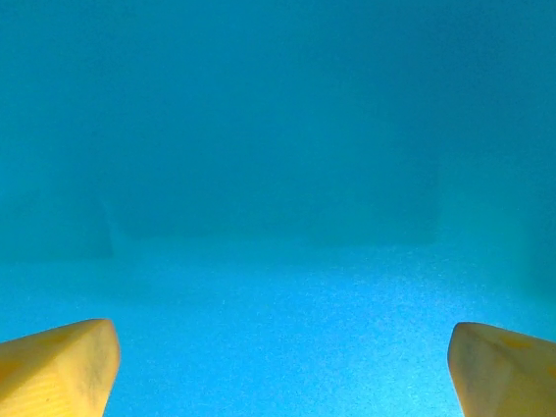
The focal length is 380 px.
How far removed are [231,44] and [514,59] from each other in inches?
3.10

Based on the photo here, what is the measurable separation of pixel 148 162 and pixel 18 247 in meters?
0.049

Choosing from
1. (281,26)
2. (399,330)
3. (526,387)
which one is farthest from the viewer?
(399,330)

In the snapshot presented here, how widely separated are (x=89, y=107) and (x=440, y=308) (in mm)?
123

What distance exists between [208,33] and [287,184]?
1.84 inches

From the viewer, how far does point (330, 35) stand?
0.102 meters

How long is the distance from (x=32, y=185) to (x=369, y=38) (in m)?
0.105

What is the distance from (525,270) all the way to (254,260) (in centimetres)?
8.6

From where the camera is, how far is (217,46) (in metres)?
0.102

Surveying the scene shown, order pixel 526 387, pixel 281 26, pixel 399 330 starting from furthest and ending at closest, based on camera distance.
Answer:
pixel 399 330 > pixel 281 26 > pixel 526 387

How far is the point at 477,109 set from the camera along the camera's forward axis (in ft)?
0.355

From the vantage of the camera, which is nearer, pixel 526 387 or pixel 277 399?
pixel 526 387

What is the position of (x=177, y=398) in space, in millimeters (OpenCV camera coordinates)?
(-34, 65, 130)

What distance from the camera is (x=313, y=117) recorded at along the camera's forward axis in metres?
0.108

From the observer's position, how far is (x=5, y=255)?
11.6 cm

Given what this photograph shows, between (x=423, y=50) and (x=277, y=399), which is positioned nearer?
(x=423, y=50)

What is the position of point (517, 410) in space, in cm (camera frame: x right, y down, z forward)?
(4.3, 3.6, 6.9)

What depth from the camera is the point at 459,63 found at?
10.5cm

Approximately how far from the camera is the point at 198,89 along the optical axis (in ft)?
0.345

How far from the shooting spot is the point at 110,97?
0.344 ft

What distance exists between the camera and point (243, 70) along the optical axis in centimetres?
10.4

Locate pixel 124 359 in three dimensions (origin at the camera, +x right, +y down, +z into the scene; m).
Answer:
(-0.051, 0.050, 0.126)
